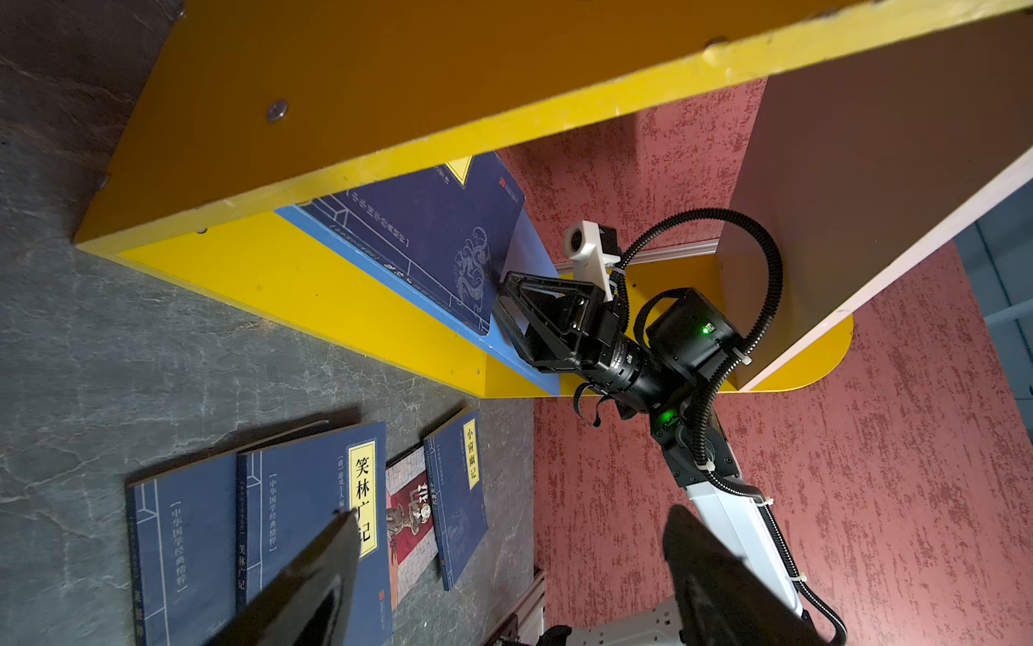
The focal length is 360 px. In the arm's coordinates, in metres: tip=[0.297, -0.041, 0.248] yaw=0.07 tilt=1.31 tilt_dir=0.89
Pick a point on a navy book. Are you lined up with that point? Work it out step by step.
Navy book: pixel (450, 445)
Going straight down, the gripper lands at: (40, 498)
Error right in the picture ≈ 0.361 m
Error up in the picture ≈ 0.027 m
Picture right, in the arm's axes = (cos(yaw), sin(yaw)) = (cos(0.07), sin(0.07)) = (0.998, 0.070)
Picture up, in the arm's axes = (-sin(yaw), cos(yaw)) = (-0.070, 0.998)
Move = error right · picture right + error up · picture up = 0.361 · (0.998, 0.070) + 0.027 · (-0.070, 0.998) = (0.358, 0.052) m
New position = tip + move = (0.297, -0.041) + (0.358, 0.052) = (0.655, 0.011) m
Length of the move = √(0.358² + 0.052²) = 0.362 m
Lined up (within 0.02 m)? 0.362 ≥ 0.02, so no
